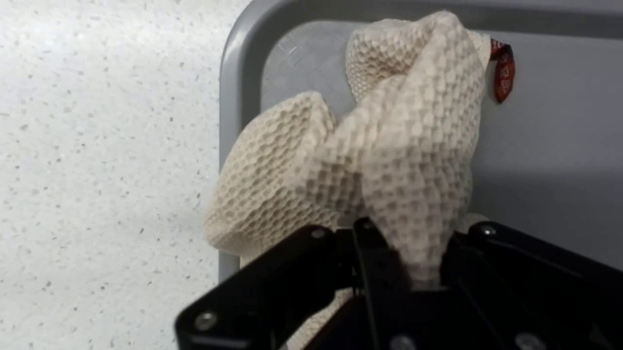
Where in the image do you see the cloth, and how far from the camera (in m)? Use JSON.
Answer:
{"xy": [423, 116], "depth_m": 0.123}

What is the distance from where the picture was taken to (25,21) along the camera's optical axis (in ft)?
0.634

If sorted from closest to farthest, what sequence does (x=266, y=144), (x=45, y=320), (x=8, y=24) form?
(x=266, y=144)
(x=8, y=24)
(x=45, y=320)

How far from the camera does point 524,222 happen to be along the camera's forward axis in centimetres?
22.3

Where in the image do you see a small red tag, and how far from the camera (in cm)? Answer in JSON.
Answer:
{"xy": [504, 72], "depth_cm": 20.4}

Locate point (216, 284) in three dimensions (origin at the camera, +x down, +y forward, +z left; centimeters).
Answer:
(7.0, 22.0, 6.1)

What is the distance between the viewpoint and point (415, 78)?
128 millimetres

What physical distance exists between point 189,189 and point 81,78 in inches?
3.36

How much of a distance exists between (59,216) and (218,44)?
0.137m

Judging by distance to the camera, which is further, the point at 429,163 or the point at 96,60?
the point at 96,60

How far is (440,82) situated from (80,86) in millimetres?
191

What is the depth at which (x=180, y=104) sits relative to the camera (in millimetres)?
204

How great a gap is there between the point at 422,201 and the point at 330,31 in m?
0.124

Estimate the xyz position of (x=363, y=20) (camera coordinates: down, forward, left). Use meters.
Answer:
(-0.085, 0.200, -0.028)

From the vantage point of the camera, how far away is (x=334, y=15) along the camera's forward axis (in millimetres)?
198

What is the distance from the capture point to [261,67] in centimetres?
20.0

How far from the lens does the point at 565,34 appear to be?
0.682ft

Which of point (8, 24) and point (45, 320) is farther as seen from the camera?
point (45, 320)

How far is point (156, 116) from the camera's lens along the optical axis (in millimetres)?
204
